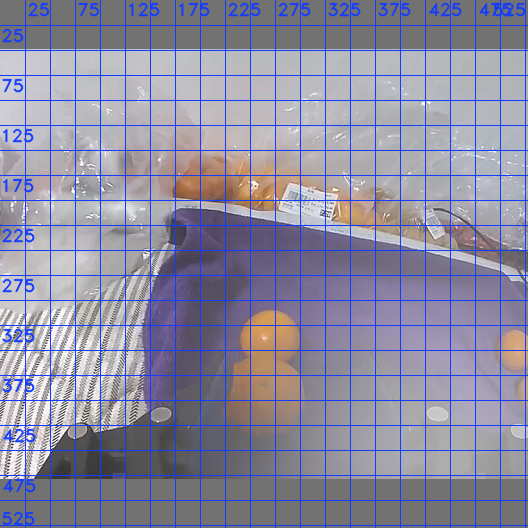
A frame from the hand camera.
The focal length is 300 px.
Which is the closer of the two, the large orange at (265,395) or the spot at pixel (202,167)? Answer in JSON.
{"value": "large orange at (265,395)"}
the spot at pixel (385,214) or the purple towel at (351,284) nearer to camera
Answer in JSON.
{"value": "purple towel at (351,284)"}
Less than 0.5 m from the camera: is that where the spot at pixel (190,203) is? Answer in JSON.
{"value": true}
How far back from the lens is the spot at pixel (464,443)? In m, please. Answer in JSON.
{"value_m": 0.053}
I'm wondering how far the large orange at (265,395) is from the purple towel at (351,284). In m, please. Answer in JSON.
{"value_m": 0.144}
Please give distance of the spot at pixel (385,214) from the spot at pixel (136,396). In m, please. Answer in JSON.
{"value_m": 0.306}
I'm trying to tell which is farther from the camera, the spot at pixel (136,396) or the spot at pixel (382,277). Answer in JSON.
{"value": "spot at pixel (382,277)"}
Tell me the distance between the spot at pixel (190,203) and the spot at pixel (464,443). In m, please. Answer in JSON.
{"value_m": 0.243}
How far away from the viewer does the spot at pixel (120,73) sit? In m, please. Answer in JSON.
{"value_m": 0.287}
